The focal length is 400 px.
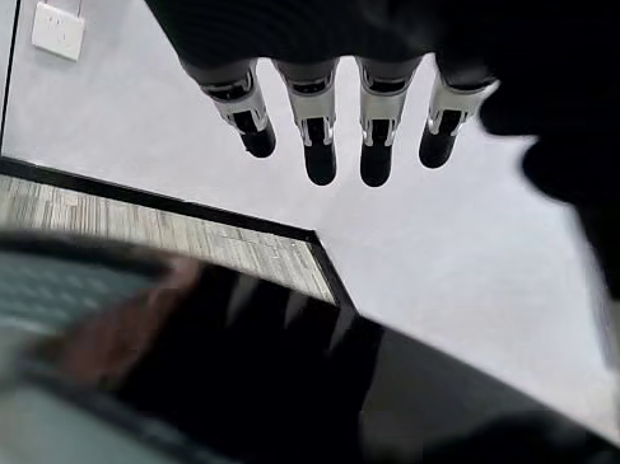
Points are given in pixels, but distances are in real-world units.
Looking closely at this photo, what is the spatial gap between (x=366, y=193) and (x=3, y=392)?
3.058 feet

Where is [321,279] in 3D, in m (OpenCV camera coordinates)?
(0.031, 0.126, 1.038)

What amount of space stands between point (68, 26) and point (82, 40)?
2.7 cm

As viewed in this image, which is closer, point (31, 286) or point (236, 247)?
point (31, 286)

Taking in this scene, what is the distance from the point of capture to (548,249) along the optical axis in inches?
25.00

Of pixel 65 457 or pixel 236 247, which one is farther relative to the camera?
pixel 236 247

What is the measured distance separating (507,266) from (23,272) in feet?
2.32

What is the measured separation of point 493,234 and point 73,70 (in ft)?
2.75

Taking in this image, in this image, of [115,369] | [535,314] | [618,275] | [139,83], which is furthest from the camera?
[139,83]

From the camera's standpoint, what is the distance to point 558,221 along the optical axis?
637 millimetres

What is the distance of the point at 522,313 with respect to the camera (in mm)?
631

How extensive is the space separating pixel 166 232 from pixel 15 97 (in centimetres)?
35.8

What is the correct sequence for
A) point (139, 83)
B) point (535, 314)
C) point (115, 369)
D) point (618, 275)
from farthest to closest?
point (139, 83) > point (535, 314) > point (115, 369) > point (618, 275)

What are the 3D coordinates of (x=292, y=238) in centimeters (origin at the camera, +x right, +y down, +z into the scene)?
(-4.9, 2.0, 112.8)

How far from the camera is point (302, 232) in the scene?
3.732 ft

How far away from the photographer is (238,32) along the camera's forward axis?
0.207 feet

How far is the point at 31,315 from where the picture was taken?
0.11 m

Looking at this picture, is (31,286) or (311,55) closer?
(311,55)

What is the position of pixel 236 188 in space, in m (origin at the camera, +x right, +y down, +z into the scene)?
(-0.186, -0.109, 1.037)

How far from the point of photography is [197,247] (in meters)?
0.95

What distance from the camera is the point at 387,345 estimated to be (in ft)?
0.43

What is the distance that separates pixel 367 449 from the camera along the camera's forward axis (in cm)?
9.9
